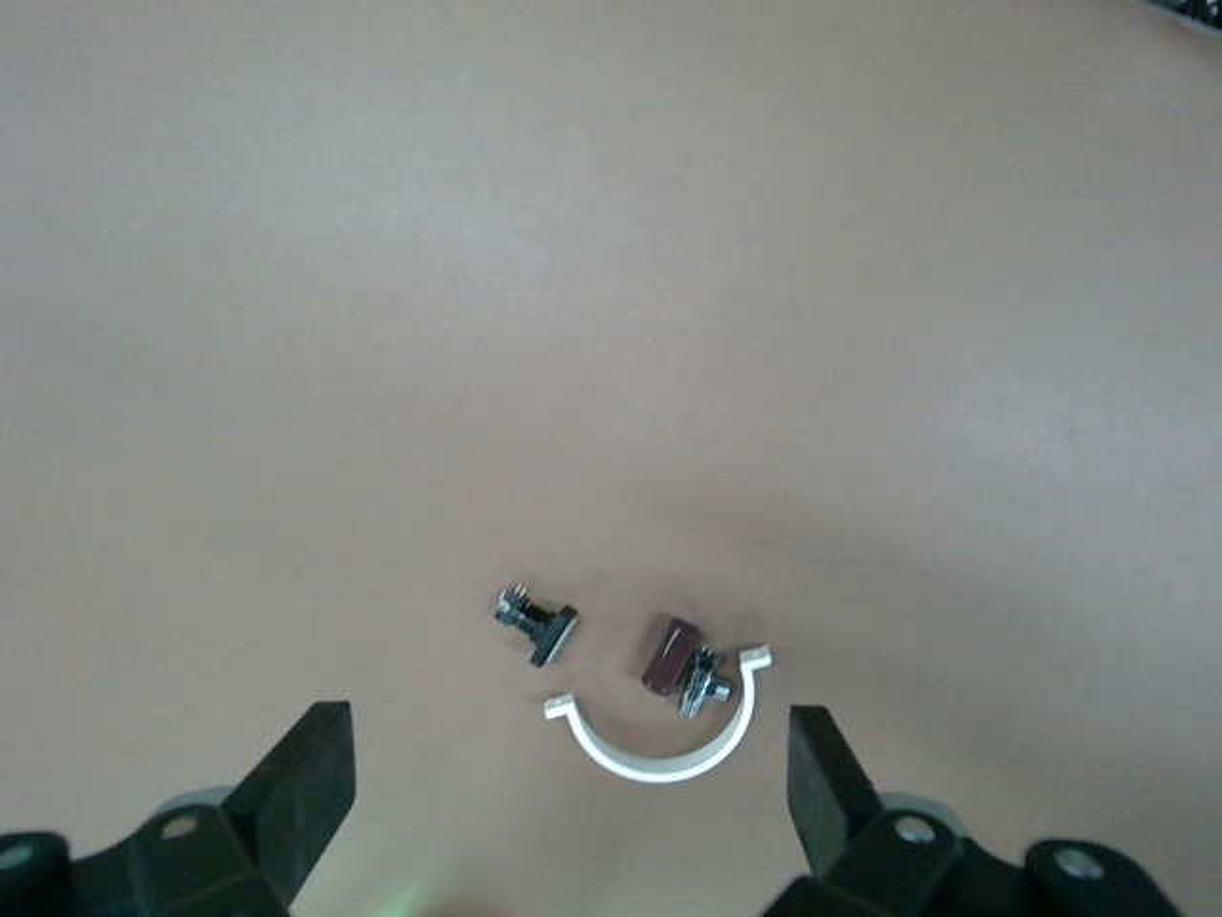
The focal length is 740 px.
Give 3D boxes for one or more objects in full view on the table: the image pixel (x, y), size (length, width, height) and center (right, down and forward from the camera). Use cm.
black metal knob: [548, 631]; [6.7, 5.1, 2.4]; [-6.8, 14.2, 63.1] cm

